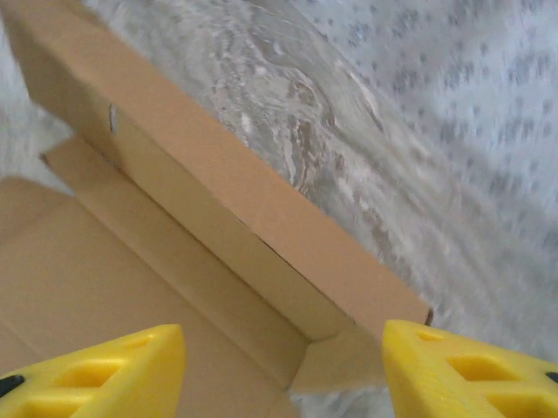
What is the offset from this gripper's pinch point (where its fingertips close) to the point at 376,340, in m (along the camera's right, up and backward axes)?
(0.049, -0.034, -0.085)

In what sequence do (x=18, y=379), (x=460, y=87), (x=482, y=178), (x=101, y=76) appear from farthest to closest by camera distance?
(x=482, y=178), (x=460, y=87), (x=101, y=76), (x=18, y=379)

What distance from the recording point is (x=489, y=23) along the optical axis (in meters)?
0.455

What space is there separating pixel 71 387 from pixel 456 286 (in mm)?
468

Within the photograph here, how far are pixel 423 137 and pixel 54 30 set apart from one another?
547mm

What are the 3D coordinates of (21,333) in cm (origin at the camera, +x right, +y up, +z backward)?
(-19.9, -9.6, -25.9)

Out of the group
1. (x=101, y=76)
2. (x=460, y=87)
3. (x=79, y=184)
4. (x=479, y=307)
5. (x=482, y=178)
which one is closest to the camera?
(x=101, y=76)

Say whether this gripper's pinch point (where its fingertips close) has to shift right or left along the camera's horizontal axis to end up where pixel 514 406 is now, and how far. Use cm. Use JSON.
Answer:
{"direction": "right", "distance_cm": 4.0}

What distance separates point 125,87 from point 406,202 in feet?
1.296

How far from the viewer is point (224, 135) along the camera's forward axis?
0.212 metres

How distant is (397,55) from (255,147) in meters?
0.314

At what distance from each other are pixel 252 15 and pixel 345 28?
0.166 metres

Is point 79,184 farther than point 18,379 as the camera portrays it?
Yes

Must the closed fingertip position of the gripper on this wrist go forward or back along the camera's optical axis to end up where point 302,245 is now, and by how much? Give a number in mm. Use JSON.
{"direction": "forward", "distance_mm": 98}

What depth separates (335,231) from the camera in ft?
0.688

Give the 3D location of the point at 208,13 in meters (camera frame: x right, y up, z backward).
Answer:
(-0.110, 0.304, -0.522)

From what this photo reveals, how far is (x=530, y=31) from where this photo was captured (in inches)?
16.94

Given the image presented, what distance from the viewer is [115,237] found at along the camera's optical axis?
317mm

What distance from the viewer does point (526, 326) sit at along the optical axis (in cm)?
45.1

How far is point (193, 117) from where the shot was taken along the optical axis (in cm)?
21.0

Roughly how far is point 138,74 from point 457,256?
1.463 ft

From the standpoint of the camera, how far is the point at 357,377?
0.231m

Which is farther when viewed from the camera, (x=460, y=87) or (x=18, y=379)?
(x=460, y=87)

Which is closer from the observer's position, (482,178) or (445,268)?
(445,268)

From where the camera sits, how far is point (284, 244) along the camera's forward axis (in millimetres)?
186

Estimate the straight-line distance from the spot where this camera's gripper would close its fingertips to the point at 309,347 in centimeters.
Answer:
25.9

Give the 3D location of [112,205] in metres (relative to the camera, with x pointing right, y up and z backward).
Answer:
(-0.164, 0.004, -0.330)
